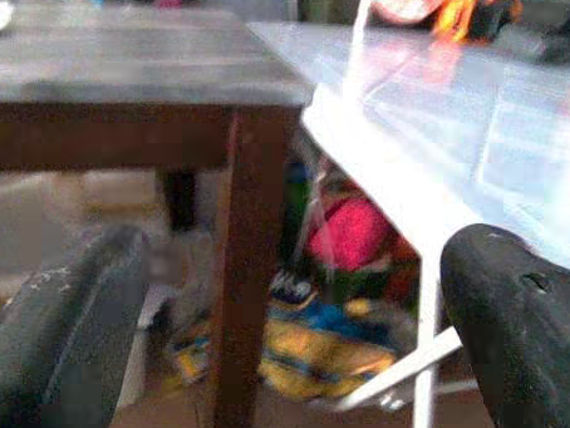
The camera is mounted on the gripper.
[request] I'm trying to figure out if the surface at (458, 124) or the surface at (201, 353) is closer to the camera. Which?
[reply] The surface at (458, 124)
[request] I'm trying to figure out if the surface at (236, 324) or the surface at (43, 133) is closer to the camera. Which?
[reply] The surface at (43, 133)
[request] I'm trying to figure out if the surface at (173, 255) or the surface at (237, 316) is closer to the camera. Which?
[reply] The surface at (237, 316)
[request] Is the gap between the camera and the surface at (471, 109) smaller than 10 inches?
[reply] Nope
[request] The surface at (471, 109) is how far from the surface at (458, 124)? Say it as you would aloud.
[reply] Two inches
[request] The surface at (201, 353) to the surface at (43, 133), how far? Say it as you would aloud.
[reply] Twenty-four inches
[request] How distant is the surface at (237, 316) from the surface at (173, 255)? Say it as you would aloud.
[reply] Fourteen inches
